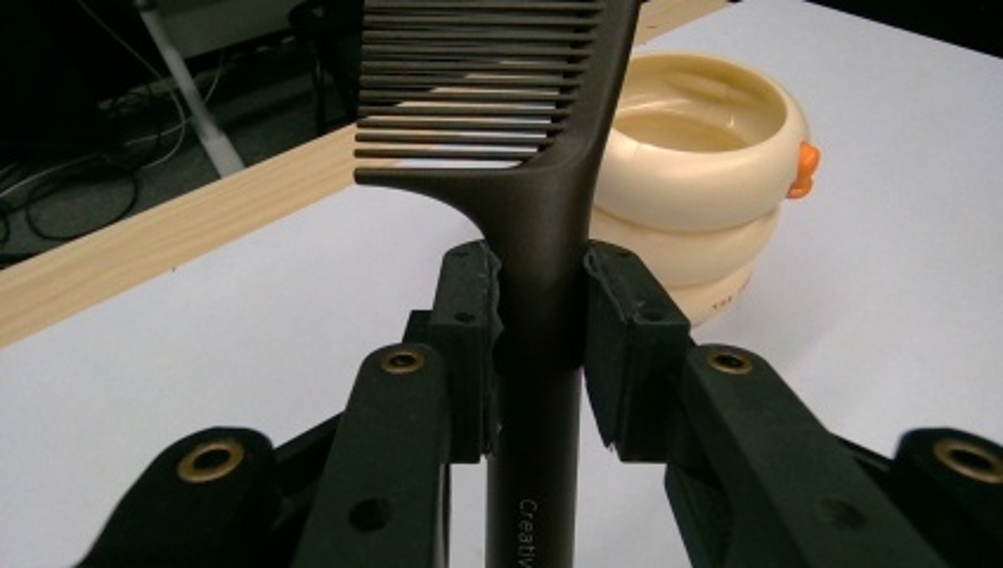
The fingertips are 12.3 cm off the table.
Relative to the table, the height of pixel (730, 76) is 9.3 cm.
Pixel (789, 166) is 9.2 cm above the table.
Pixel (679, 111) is 7.1 cm above the table.
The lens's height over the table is 20.9 cm.
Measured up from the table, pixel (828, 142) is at 0.0 cm.
